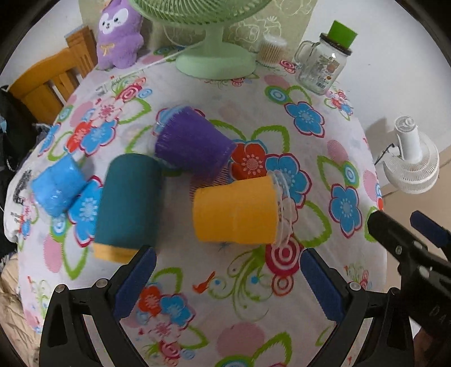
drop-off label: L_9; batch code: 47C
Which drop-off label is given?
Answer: L_9
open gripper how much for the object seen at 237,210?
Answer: 0.059 meters
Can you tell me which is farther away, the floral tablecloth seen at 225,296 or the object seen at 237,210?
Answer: the floral tablecloth
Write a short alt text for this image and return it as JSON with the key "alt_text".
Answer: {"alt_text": "Robot gripper above colourful objects on a floral tablecloth"}
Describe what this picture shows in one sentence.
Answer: A dark gripper reaches over a table with a flowery cloth, where several colourful objects lie near a green fan base, a purple stuffed toy and a small glass jar.
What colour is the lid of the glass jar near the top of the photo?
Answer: Green
